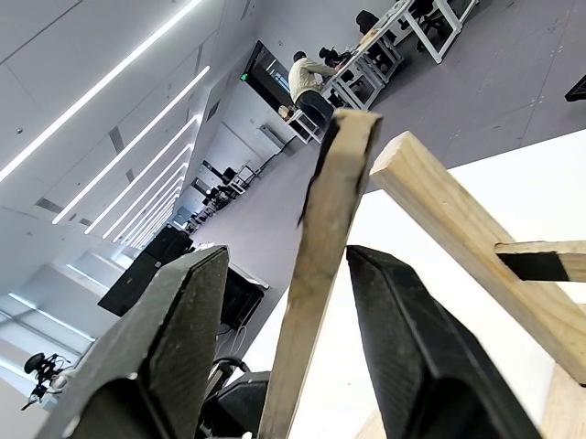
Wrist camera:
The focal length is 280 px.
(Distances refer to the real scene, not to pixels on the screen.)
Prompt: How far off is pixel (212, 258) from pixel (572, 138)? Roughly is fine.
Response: That's roughly 50 cm.

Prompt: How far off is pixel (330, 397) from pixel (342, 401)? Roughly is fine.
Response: That's roughly 3 cm.

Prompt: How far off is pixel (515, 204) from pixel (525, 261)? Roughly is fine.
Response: That's roughly 25 cm.

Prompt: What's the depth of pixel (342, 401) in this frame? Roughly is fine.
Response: Estimated at 38 cm.

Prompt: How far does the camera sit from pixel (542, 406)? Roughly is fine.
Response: I'd estimate 22 cm.

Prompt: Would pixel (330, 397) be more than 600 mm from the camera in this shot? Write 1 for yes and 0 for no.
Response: 0

